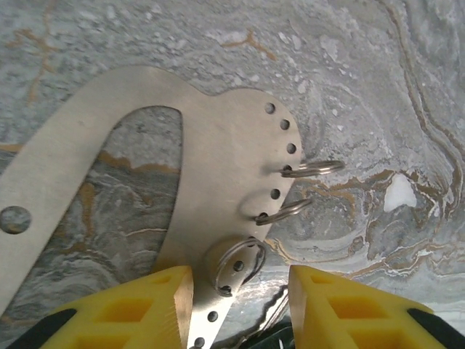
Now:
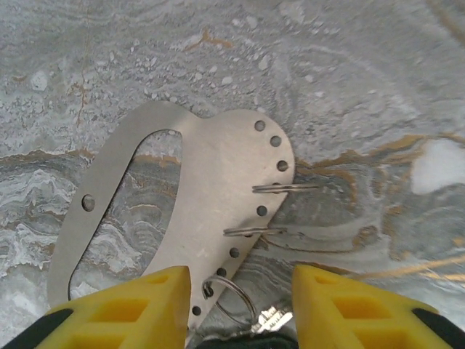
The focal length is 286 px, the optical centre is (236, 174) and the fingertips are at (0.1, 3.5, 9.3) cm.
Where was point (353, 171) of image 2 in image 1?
[354, 194]
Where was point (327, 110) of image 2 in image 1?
[344, 142]
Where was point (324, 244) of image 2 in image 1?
[330, 254]
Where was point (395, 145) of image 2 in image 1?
[379, 175]
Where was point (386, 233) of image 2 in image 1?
[367, 240]
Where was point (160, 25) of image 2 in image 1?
[195, 1]
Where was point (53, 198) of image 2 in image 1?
out of view
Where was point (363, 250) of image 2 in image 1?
[353, 255]
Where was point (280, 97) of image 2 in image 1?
[312, 123]
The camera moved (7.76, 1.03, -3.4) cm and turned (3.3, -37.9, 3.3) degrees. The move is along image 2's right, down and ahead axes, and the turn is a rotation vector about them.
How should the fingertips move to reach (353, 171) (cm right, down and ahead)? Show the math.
Same point in image 1: (354, 194)
Lens distortion: small
With the camera's turn undone = (354, 194) rotated by (-3.3, 37.9, -3.3) degrees = (745, 215)
Shift in x = 745 - 353 = 392 px
Pixels from centre = 745 - 236 = 509 px
Depth = (focal length * move right - pixels from centre * move ahead) / shift = (286 * 7.76 - 509 * (-3.4)) / 392 = (2219.36 - (-1730.6)) / 392 = 3949.96 / 392 = 10.1 cm
Right of the camera = (x - centre x) * depth / focal length = (353 - 236) * 10.1 / 286 = 4.1 cm
Down from the camera = (y - centre y) * depth / focal length = (171 - 174) * 10.1 / 286 = -0.1 cm
Offset = (right, down, depth) - fingertips = (4.1, -0.1, 10.1) - (0.1, 3.5, 9.3) = (4.0, -3.6, 0.8) cm
Would closing now pinch that exact spot? no
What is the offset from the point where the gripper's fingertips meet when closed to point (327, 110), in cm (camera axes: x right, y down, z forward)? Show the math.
Same point in image 1: (344, 142)
Lens distortion: small
With the camera's turn undone = (344, 142) rotated by (-3.3, 37.9, -3.3) degrees = (696, 122)
Shift in x = 696 - 327 = 369 px
Pixels from centre = 696 - 236 = 460 px
Depth = (focal length * move right - pixels from centre * move ahead) / shift = (286 * 7.76 - 460 * (-3.4)) / 369 = (2219.36 - (-1564)) / 369 = 3783.36 / 369 = 10.3 cm
Right of the camera = (x - centre x) * depth / focal length = (327 - 236) * 10.3 / 286 = 3.3 cm
Down from the camera = (y - centre y) * depth / focal length = (110 - 174) * 10.3 / 286 = -2.3 cm
Offset = (right, down, depth) - fingertips = (3.3, -2.3, 10.3) - (0.1, 3.5, 9.3) = (3.2, -5.8, 1.0) cm
Would closing now pinch that exact spot? no
